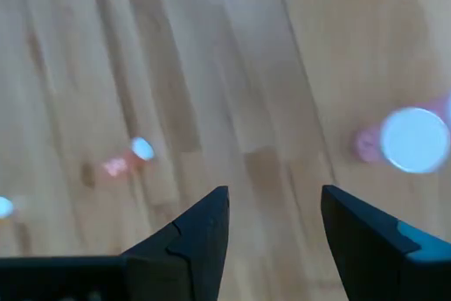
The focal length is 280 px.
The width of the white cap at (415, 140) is 0.042 m.
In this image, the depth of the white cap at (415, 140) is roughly 0.173 m.
